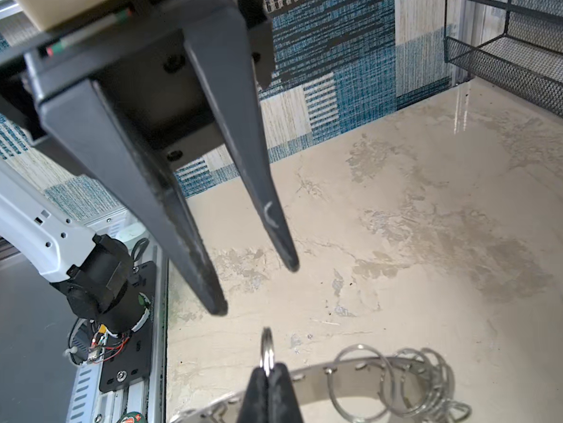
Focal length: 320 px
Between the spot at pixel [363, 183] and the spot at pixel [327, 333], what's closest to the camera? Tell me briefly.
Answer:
The spot at pixel [327, 333], I think.
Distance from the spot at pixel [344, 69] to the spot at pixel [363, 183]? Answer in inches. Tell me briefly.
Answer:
Roughly 10.2 inches in a straight line.
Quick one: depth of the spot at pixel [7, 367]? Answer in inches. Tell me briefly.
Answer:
That's 19.5 inches.
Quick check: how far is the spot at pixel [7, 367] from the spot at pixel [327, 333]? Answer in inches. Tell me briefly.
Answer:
Best guess: 20.0 inches.
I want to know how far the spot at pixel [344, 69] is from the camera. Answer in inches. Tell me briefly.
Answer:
Approximately 26.9 inches.
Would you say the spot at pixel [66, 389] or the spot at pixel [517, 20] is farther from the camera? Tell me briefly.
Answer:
My answer is the spot at pixel [517, 20].
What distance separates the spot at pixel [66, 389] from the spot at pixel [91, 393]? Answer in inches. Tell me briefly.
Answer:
The distance is about 1.8 inches.
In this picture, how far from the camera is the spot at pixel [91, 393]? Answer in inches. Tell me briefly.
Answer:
About 17.0 inches from the camera.
